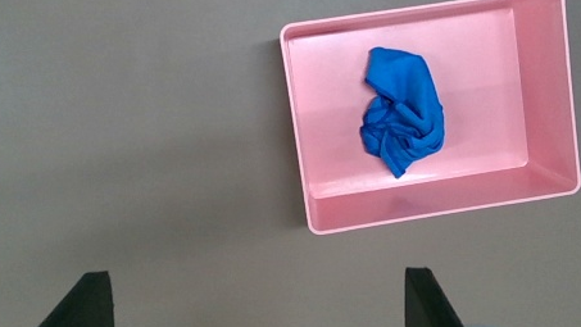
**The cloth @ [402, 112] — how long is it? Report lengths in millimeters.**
158 mm

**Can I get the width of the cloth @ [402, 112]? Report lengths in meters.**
0.097 m

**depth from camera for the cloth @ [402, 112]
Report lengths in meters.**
0.606 m

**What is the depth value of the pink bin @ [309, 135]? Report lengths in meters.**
0.651 m

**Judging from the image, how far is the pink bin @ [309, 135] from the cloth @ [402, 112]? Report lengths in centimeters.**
12.4 cm

